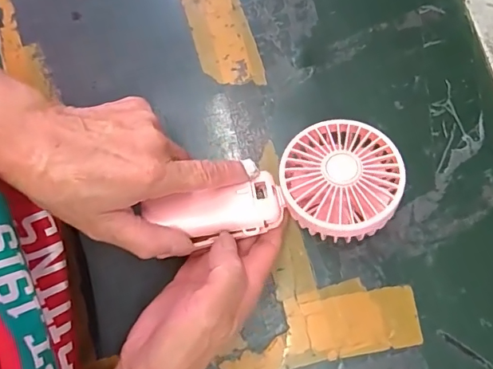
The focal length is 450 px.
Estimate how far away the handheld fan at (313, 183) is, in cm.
31.7
